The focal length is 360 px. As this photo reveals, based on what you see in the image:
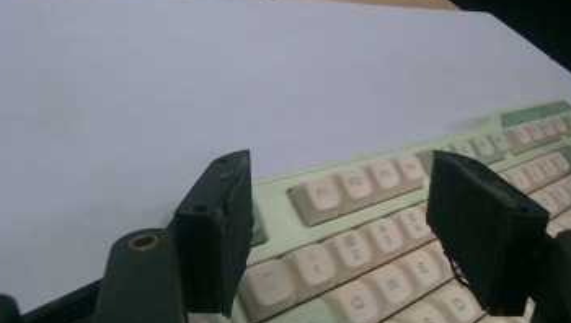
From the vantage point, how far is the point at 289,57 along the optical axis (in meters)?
0.294

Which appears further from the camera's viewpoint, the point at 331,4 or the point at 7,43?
the point at 331,4

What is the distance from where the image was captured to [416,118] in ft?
0.938

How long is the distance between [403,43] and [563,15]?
652mm

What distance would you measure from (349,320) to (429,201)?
51mm

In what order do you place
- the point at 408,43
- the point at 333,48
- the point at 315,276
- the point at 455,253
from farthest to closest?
the point at 408,43, the point at 333,48, the point at 315,276, the point at 455,253

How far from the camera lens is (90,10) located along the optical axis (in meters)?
0.266

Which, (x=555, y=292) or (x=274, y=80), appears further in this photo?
(x=274, y=80)

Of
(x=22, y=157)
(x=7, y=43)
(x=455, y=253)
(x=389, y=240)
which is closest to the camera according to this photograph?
(x=455, y=253)

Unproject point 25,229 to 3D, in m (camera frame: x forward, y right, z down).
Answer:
(0.149, -0.106, 0.028)

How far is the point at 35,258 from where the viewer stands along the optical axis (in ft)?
0.465

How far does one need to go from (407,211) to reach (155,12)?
24.6 cm

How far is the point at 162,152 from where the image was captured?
0.635 ft

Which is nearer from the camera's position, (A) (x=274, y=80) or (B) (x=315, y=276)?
(B) (x=315, y=276)

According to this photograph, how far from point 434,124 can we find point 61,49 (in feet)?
0.890

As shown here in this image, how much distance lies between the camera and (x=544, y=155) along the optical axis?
240 mm

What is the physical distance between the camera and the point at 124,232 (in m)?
0.159

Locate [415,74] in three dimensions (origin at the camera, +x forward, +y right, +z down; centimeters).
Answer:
(33.6, 12.5, -8.4)

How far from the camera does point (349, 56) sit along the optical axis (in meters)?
0.325

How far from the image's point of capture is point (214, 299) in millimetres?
73

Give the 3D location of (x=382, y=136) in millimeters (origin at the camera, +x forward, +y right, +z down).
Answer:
(256, 71, -18)

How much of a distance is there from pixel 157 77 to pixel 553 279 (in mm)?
230
